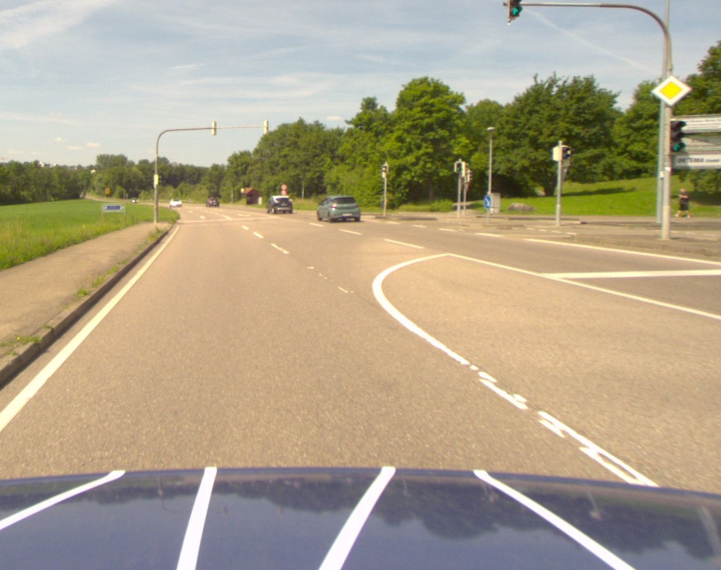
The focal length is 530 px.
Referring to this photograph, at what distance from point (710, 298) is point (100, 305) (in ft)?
29.5

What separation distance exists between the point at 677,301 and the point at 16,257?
39.5ft

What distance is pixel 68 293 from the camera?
7.80m

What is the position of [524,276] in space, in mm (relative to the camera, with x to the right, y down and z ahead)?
(2825, -221, 11083)

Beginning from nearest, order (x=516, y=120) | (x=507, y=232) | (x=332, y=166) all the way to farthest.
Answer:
(x=507, y=232)
(x=516, y=120)
(x=332, y=166)

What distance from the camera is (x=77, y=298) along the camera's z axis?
729 cm

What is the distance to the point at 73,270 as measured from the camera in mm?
10211

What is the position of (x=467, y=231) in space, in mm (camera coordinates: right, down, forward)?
(3869, -2178, 22677)

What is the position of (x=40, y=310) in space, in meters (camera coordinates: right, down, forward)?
(-4.42, 0.44, 6.56)

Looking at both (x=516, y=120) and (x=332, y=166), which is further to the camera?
(x=332, y=166)

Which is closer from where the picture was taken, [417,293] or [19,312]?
[19,312]

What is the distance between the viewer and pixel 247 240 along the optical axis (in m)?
19.2

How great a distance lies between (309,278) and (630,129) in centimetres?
6910

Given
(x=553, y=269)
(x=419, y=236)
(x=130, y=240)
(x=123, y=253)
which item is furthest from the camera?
(x=419, y=236)

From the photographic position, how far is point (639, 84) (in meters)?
71.3

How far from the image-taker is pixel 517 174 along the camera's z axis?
59.5 meters

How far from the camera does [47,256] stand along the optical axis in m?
12.0

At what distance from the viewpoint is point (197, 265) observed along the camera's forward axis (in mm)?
12423

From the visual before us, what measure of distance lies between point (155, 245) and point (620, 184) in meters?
62.7

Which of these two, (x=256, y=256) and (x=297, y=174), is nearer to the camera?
(x=256, y=256)

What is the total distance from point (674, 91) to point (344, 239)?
382 inches

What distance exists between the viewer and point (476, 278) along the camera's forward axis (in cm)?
1088

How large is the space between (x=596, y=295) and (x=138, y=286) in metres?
7.65
